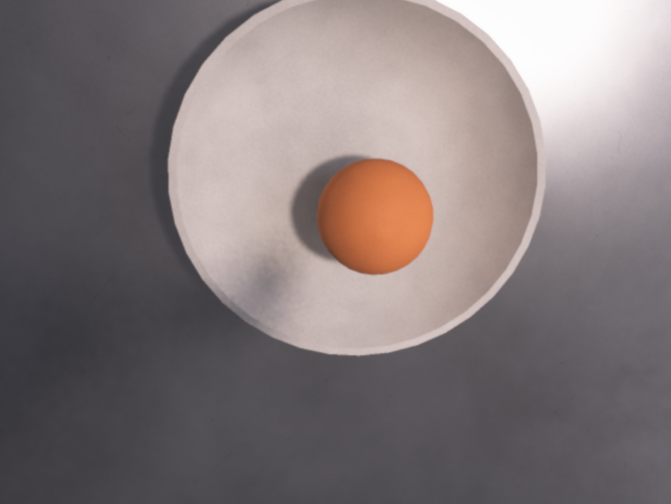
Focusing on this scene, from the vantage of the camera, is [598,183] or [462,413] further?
[462,413]

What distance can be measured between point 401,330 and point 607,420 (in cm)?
12.1

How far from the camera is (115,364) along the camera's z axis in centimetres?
28.0

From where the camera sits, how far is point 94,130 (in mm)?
245

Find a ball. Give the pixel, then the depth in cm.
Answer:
(375, 216), 21.2 cm

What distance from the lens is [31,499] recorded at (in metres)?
0.304

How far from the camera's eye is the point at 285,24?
0.703 ft

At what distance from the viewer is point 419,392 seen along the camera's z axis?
28.9 cm

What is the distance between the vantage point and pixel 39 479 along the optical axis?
300mm

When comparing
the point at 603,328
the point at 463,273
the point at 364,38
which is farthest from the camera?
the point at 603,328

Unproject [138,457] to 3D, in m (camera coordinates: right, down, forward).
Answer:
(-0.093, 0.096, 0.297)

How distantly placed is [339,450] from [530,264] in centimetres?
12.4

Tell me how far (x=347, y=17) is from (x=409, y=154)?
5.8 centimetres

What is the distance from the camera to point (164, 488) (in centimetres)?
30.4

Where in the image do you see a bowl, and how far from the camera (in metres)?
(334, 113), 0.241 metres

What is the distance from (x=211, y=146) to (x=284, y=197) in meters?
0.036

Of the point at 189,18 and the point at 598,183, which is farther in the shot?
the point at 598,183

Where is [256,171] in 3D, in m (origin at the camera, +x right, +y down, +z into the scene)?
(-0.031, -0.031, 0.247)

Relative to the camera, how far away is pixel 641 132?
25.0 cm
